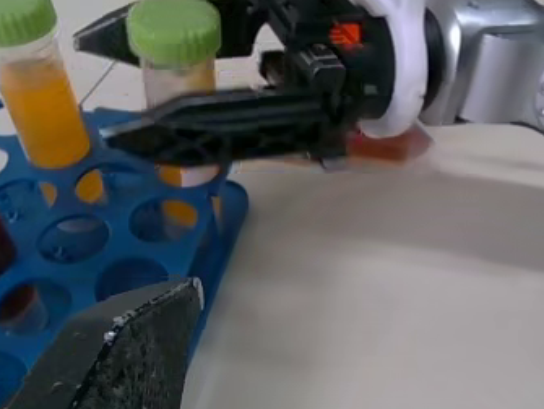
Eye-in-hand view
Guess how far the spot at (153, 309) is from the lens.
about 8.6 cm
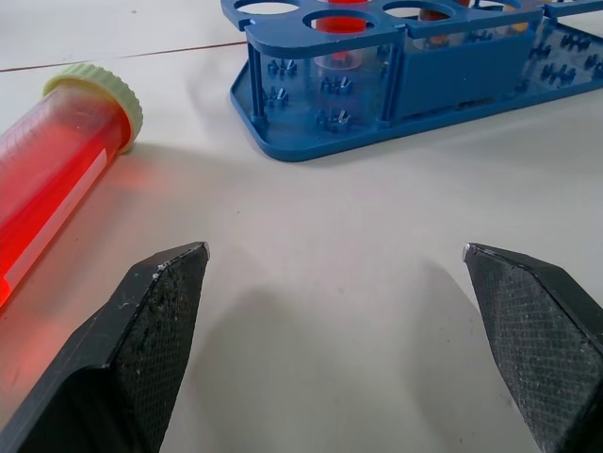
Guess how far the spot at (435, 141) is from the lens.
about 16.4 cm
